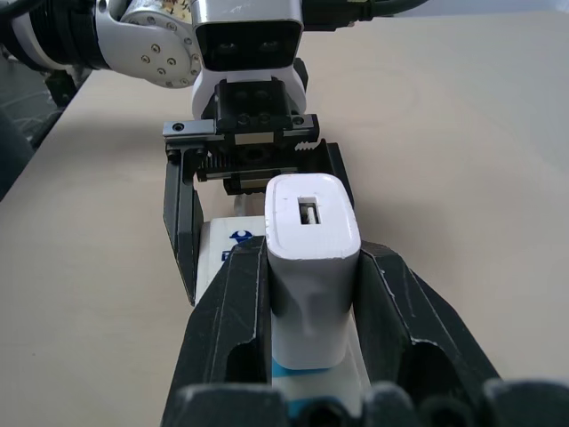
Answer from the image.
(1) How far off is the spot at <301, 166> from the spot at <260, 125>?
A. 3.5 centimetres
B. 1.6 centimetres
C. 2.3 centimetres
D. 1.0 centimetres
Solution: A
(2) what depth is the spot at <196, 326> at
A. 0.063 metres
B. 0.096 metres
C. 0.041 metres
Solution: A
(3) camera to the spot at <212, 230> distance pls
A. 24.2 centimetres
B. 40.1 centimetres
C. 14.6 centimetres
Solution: C
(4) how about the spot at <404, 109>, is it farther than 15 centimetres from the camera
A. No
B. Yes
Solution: B
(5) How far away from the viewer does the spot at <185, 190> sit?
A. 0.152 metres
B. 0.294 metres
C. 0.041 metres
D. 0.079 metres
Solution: A
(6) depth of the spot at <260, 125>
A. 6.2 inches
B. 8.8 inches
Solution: A
